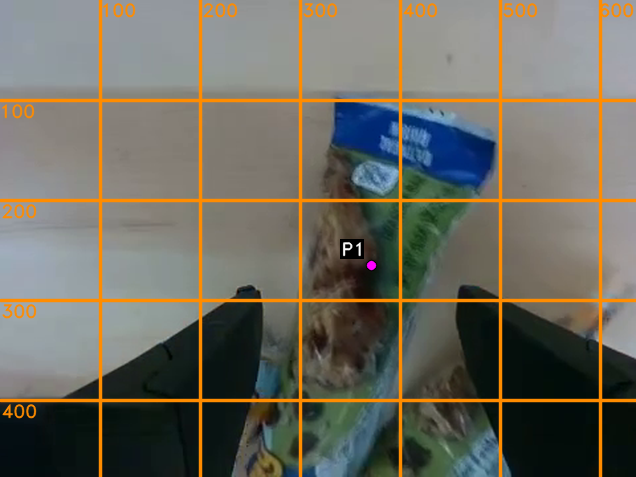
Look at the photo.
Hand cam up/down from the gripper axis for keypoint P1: up
